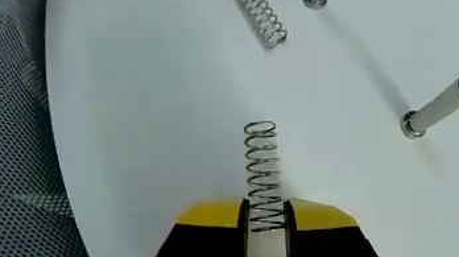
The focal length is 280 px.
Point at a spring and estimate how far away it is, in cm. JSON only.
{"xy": [261, 161], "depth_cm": 14.0}
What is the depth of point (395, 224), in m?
0.122
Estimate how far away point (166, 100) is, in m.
0.156
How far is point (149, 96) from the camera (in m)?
0.157
